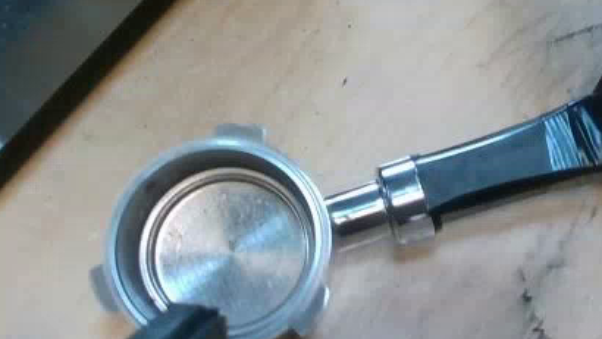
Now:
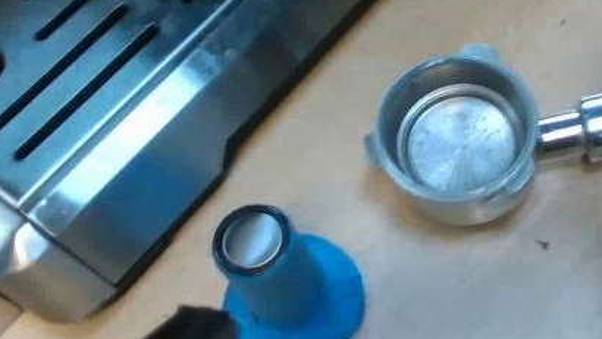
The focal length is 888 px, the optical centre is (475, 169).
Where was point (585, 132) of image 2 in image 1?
[388, 208]
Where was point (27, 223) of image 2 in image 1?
out of view
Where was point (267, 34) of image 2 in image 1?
out of view
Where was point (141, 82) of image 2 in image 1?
out of view
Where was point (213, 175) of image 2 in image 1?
out of view
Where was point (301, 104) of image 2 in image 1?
[11, 211]
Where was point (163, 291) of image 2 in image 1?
out of view
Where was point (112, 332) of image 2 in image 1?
out of view
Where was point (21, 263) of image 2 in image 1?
out of view
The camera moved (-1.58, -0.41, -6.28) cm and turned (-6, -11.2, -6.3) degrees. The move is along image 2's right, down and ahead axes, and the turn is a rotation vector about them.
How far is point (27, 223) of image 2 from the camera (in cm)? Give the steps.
Same point in image 1: out of view, so can't triangulate
Estimated depth: about 29.0 cm
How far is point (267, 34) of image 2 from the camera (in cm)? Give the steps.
Same point in image 1: out of view, so can't triangulate
Estimated depth: about 32.9 cm
